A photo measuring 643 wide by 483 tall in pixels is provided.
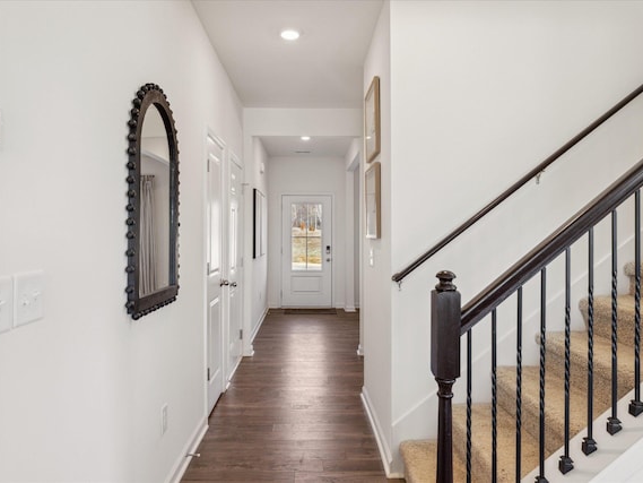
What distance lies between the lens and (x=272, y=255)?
7829 millimetres

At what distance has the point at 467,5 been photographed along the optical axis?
2.45 meters

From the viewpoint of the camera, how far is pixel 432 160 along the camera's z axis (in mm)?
2452

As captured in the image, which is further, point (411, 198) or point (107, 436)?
point (411, 198)

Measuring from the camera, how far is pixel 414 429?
2449 millimetres

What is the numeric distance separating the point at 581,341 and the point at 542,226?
0.60 meters

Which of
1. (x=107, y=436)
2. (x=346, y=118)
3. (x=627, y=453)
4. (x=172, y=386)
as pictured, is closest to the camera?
(x=627, y=453)

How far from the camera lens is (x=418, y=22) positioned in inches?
96.1

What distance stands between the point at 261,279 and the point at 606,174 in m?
4.86

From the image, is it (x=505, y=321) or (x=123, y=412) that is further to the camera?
(x=505, y=321)

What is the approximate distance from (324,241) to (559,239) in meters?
6.50

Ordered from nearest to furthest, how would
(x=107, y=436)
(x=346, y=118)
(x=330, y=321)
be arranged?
(x=107, y=436) → (x=346, y=118) → (x=330, y=321)

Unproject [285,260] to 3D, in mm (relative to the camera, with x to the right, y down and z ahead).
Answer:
(-601, 319, 7819)

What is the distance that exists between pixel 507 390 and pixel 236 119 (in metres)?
3.32

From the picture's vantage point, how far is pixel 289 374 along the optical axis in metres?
4.13

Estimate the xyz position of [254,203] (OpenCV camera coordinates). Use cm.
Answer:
(-77, -44, 543)

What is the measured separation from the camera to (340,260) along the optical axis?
25.5 feet

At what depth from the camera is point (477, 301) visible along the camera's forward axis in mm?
1411

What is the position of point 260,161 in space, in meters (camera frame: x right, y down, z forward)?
(-0.78, -1.02, 6.02)

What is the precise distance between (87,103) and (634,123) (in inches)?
103

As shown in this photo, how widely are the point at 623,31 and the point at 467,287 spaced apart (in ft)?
5.23

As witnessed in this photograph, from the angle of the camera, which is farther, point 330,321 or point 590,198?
point 330,321

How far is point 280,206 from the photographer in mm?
7733
